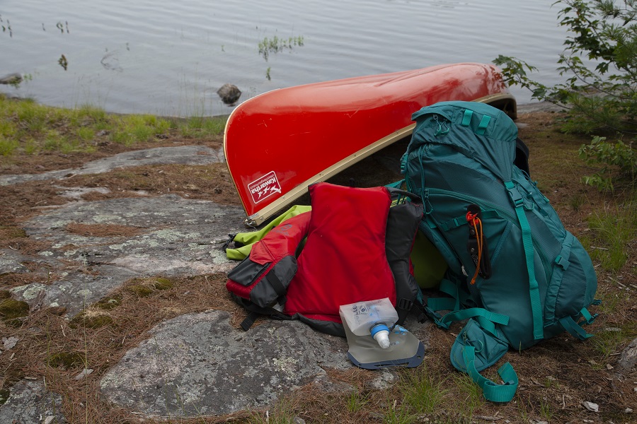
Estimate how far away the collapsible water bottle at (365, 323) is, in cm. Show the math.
Opposite edges: (340, 317), (398, 317)
Real size ≈ 28.9 cm
Apparent size = 398 - 340 = 58 px
Focal length ≈ 530 px
Depth = focal length × real size / apparent size = 530 × 28.9 / 58 = 264.1 cm
